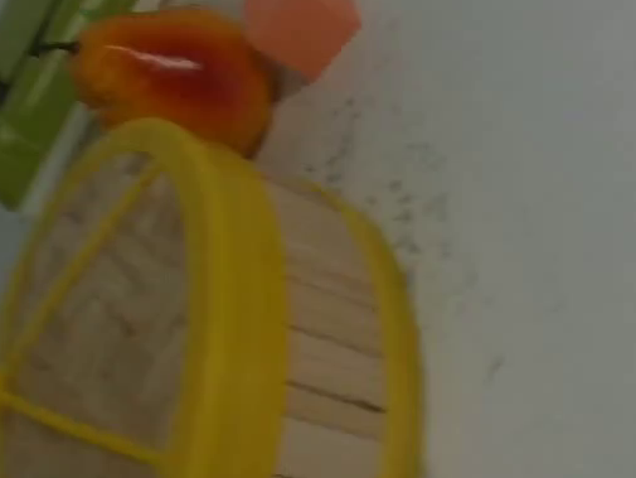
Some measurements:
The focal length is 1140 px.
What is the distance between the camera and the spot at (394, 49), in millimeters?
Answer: 462 mm
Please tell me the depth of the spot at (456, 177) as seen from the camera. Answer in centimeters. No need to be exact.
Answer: 40 cm
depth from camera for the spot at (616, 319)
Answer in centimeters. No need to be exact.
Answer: 32 cm
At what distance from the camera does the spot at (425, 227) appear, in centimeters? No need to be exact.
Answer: 41 cm
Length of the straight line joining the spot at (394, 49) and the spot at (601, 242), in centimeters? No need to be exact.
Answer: 16 cm
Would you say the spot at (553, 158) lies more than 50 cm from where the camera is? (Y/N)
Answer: N
